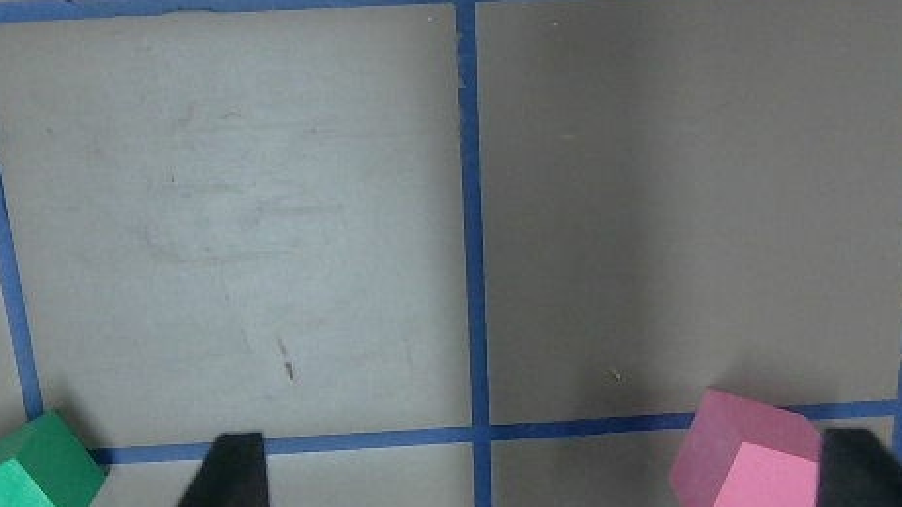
Q1. Which side of the green cube at [18, 498] is the midpoint between the pink cube at [748, 459] and the green cube at [18, 498], left or right?
A1. right

Q2. If the pink cube at [748, 459] were pushed sideways toward the image's nearest edge, would it go right or left?
A2. right

Q3. If a tool sits on the left side of the green cube at [18, 498] in the camera's view and pushes it sideways, will the green cube at [18, 498] move away from the gripper?
A3. no

